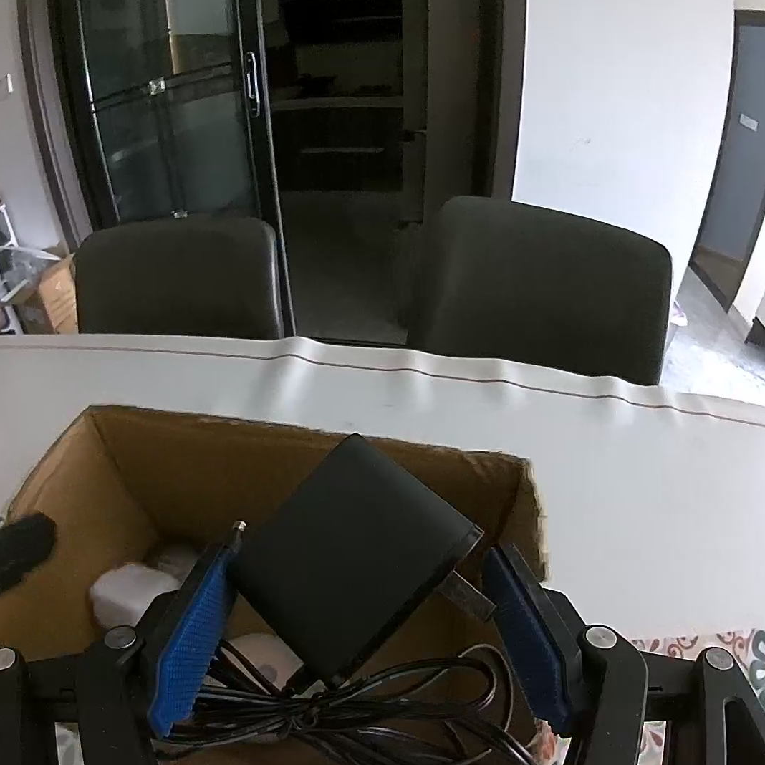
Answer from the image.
Side to side, the width of the black square power adapter at <362, 541> is about 4.9 centimetres.
The real-world distance between the black square power adapter at <362, 541> and the brown cardboard box at <44, 308> is approximately 183.0 centimetres.
The black square power adapter at <362, 541> appears at a camera distance of 9.9 centimetres.
